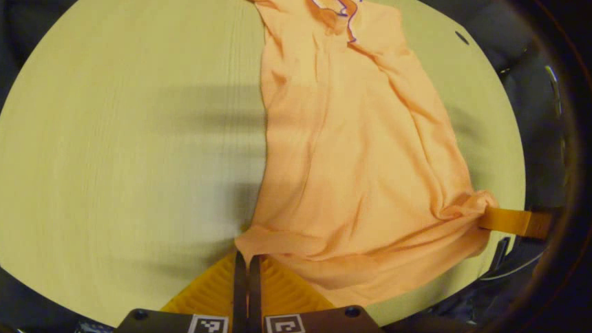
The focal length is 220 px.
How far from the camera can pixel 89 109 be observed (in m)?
0.158

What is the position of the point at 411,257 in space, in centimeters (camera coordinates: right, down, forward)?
(13.8, 11.4, 20.7)

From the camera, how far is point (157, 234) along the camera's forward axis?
0.508 feet

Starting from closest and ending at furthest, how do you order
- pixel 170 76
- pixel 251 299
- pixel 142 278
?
pixel 251 299 → pixel 142 278 → pixel 170 76

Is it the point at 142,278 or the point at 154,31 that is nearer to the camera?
the point at 142,278

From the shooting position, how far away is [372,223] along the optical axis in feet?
0.656

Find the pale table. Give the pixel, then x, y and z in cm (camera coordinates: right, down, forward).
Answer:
(115, 137), at (-17.4, -3.2, 16.1)

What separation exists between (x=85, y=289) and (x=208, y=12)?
1.442ft

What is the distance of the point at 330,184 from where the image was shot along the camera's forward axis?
19.4cm

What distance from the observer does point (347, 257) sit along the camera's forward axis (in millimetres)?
187

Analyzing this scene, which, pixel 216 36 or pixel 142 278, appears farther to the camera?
pixel 216 36

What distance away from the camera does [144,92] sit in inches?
6.96

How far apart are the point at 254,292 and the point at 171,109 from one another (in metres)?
0.191

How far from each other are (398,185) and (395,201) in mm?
19

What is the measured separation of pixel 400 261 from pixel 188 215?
224 mm

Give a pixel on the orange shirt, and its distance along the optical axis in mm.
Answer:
[349,137], 211 mm

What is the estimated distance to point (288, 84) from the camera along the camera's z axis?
0.681 feet

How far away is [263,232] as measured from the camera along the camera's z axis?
0.549 ft

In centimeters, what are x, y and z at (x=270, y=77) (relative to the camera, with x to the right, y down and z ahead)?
(-2.2, -10.3, 20.8)
